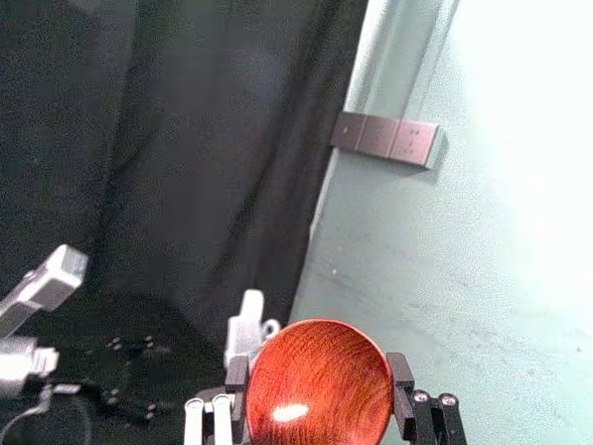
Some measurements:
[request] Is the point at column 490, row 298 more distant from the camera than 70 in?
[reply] no
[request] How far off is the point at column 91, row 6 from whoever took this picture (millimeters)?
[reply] 647 mm
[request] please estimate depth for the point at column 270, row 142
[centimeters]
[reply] 91.7 cm
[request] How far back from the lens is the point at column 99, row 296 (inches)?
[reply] 32.4 in
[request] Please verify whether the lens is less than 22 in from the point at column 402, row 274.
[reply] no
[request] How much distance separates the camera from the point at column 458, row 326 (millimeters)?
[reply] 762 mm
